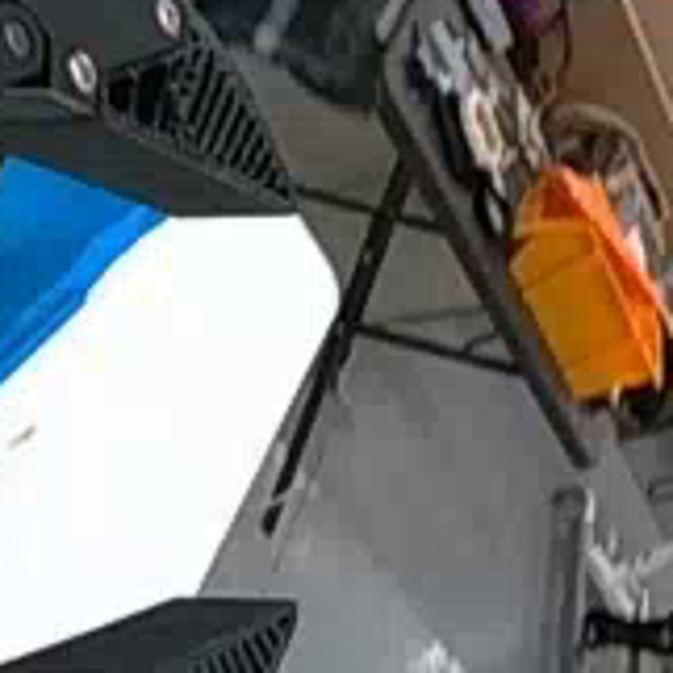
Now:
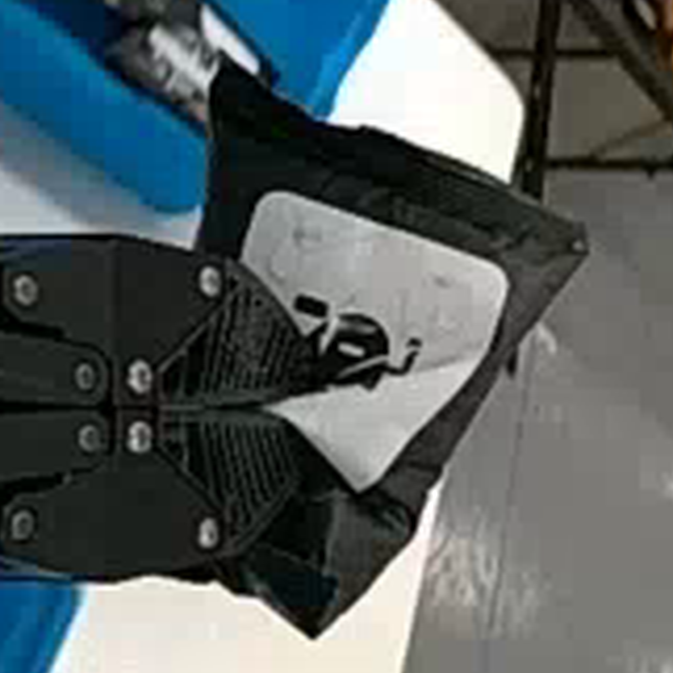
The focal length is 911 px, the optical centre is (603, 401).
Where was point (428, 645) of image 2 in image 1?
out of view
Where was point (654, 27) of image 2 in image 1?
[500, 231]
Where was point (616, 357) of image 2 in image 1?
[388, 528]
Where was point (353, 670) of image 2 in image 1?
out of view
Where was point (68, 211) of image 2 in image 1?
out of view
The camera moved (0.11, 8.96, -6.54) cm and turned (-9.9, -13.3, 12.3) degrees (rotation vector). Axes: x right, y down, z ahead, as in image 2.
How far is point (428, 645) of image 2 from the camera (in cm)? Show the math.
Match in image 1: out of view, so can't triangulate
Depth by eye ≈ 155.7 cm
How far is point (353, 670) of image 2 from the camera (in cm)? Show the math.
Match in image 1: out of view, so can't triangulate
Depth by eye ≈ 46.8 cm
